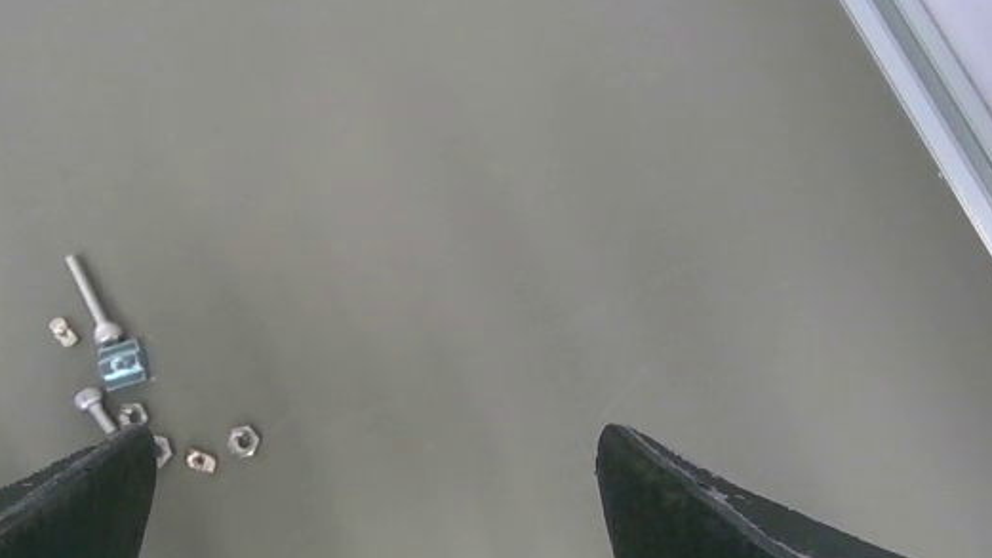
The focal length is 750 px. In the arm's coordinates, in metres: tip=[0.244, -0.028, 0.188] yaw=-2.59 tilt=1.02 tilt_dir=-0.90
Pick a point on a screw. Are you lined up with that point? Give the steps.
Screw: at (107, 332)
Going straight down, the gripper lands at: (451, 440)
Offset right in the picture ≈ -0.158 m
Offset up in the picture ≈ 0.048 m
Picture right, in the arm's axes = (cos(yaw), sin(yaw)) = (cos(-2.59), sin(-2.59)) = (-0.852, -0.524)
Picture up, in the arm's axes = (-sin(yaw), cos(yaw)) = (0.524, -0.852)
Move = offset right × picture right + offset up × picture up = -0.158 × (-0.852, -0.524) + 0.048 × (0.524, -0.852) = (0.160, 0.042) m
Target = tip + move = (0.244, -0.028) + (0.160, 0.042) = (0.404, 0.014) m
Length of the move = √(0.160² + 0.042²) = 0.165 m
Lined up (within 0.02 m)? 0.165 ≥ 0.02, so no
